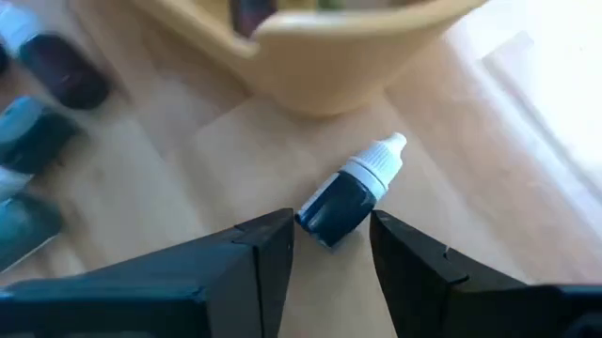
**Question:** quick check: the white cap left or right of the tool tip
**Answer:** Right

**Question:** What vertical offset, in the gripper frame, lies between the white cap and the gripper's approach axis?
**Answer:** Up by 2.1 cm

